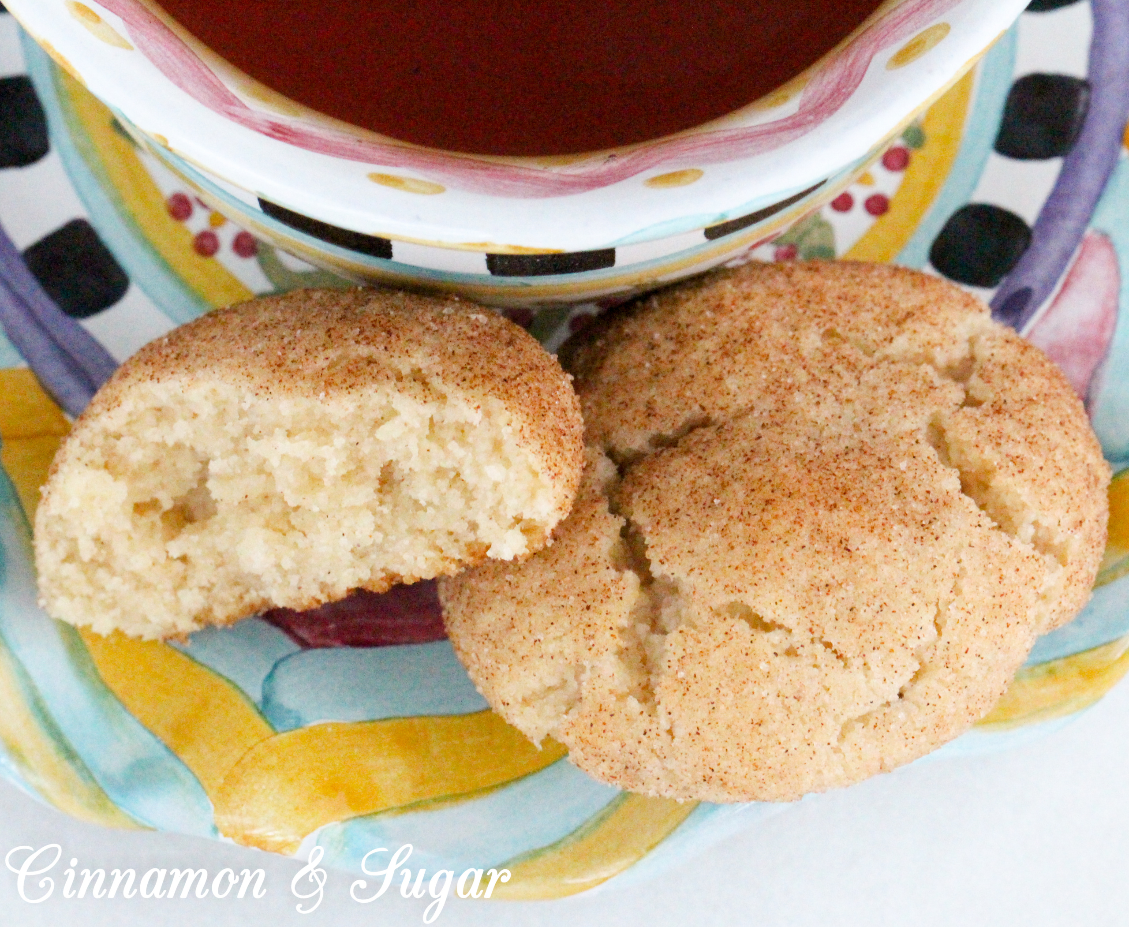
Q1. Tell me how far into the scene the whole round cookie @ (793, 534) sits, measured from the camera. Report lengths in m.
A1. 0.187 meters.

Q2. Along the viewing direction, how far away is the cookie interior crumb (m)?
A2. 0.184 meters.

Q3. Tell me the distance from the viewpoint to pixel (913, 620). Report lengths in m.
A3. 0.187 meters.

